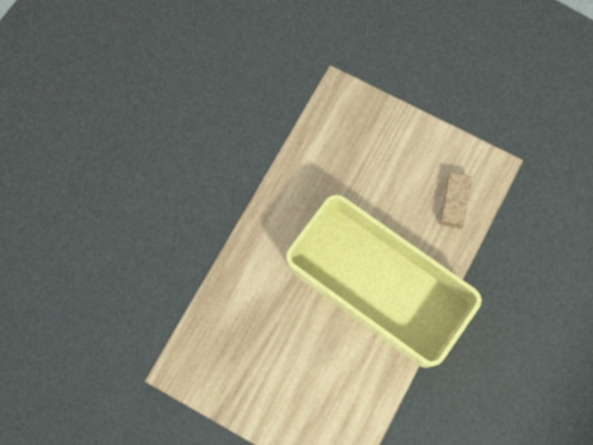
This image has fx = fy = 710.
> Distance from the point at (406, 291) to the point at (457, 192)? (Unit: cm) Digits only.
11.1
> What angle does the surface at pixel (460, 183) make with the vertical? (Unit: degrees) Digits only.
90
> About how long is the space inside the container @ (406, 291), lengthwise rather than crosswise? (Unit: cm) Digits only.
16.6
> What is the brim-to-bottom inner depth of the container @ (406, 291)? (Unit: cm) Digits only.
5.3
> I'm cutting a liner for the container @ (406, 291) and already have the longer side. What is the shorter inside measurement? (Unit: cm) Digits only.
7.5
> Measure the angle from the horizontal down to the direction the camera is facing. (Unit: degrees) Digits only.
76
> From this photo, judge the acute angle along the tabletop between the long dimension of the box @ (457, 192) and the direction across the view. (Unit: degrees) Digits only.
78
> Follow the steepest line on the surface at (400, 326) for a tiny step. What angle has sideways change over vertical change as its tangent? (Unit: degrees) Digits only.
90
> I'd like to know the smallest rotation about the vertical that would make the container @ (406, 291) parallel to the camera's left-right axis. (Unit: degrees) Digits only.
37
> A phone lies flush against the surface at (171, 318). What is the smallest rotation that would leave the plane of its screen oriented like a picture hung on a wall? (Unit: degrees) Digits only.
89
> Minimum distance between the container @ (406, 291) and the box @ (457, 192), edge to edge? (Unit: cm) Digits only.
4.5
